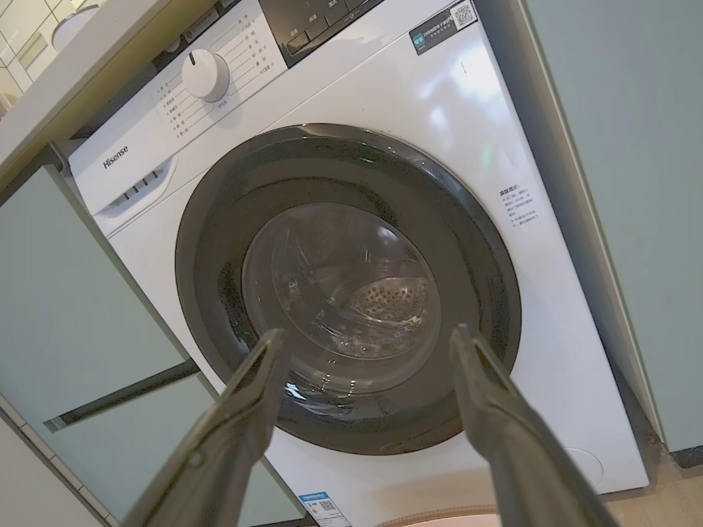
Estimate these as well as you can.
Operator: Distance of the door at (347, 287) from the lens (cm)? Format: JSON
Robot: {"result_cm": 57.5}
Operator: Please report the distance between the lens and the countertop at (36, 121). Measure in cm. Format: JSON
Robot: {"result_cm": 53.9}
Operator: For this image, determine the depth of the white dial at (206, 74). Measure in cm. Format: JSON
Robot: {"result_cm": 48.2}
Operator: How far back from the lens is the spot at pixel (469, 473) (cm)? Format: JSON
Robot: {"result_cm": 63.5}
